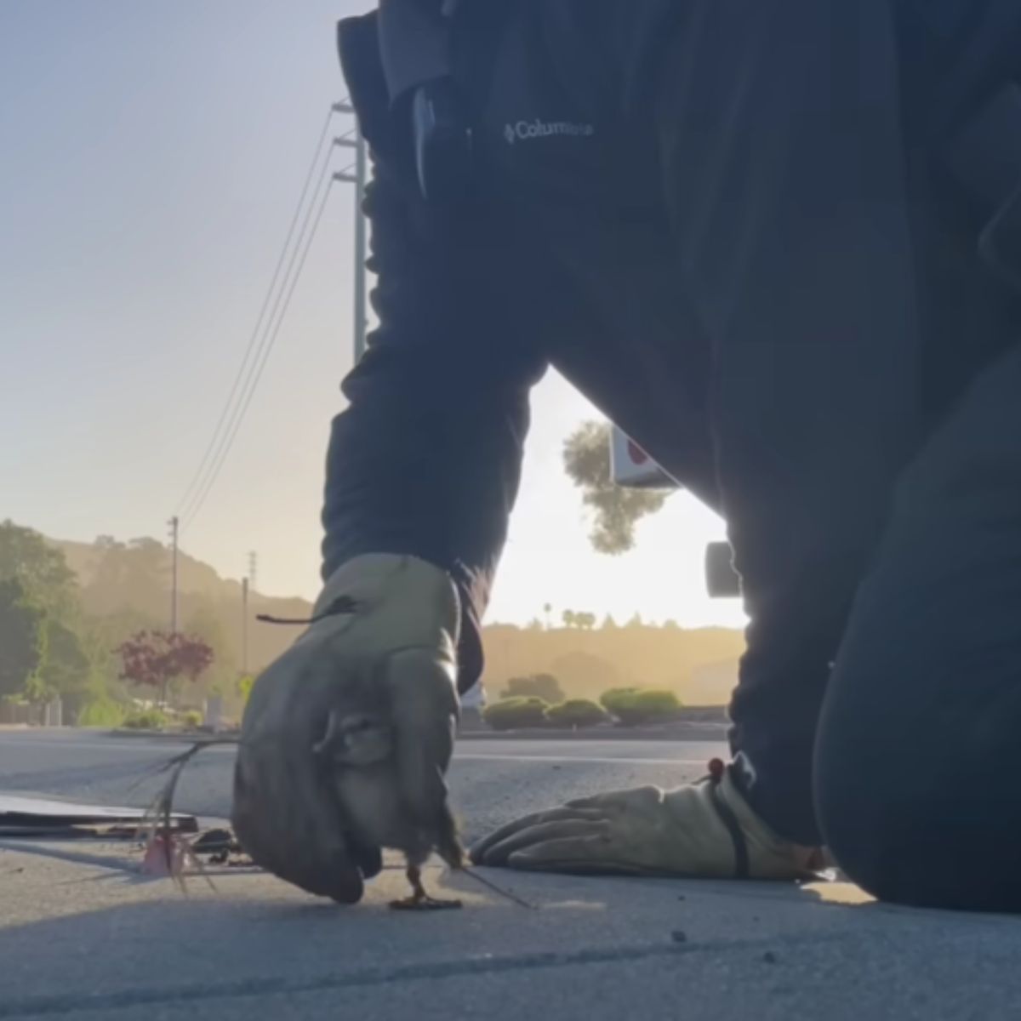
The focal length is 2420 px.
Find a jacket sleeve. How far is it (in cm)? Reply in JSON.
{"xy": [430, 376], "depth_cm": 183.1}
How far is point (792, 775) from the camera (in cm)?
168.2
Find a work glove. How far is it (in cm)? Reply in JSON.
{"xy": [652, 836], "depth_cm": 172.2}
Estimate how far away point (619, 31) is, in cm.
174.9
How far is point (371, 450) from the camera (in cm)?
174.7
